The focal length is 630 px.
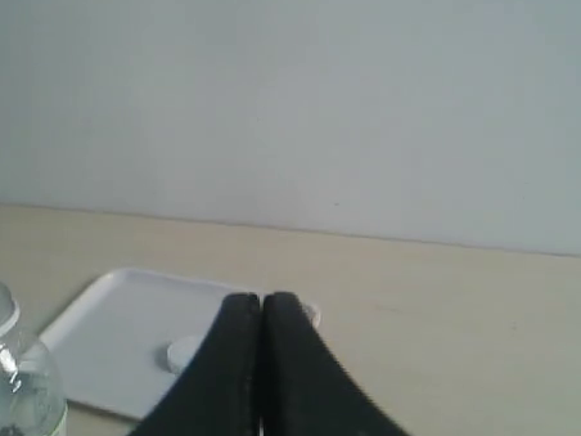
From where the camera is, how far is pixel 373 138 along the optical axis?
2.325ft

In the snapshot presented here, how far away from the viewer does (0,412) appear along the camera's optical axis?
13.77 inches

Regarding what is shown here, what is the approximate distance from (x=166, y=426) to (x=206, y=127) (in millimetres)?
686

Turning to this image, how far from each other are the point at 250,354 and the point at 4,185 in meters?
0.863

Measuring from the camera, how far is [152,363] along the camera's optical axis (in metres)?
0.606

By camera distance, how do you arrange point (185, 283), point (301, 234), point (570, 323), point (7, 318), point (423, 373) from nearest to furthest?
point (7, 318) → point (423, 373) → point (570, 323) → point (185, 283) → point (301, 234)

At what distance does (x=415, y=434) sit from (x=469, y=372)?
89 millimetres

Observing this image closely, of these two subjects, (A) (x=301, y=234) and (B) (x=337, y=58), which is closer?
(B) (x=337, y=58)

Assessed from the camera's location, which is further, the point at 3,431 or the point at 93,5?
the point at 93,5

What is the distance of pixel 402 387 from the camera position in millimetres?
576

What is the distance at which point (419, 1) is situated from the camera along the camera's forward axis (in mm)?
614

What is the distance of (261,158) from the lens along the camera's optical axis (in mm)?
753

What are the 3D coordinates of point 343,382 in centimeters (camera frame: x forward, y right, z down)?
(8.8, 0.7, 2.2)

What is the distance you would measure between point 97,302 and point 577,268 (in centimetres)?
52.0

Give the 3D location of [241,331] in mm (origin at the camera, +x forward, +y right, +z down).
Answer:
(101, -8, 18)

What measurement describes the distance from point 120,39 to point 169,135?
0.128 m

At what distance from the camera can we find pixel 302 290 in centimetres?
69.6

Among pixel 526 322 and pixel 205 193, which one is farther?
pixel 205 193

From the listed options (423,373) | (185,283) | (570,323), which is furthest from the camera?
(185,283)

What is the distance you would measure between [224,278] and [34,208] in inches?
12.94

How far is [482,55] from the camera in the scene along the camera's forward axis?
2.078 ft

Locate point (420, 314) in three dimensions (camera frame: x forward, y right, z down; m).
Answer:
(0.656, 0.130, 0.096)

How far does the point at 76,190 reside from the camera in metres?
0.840
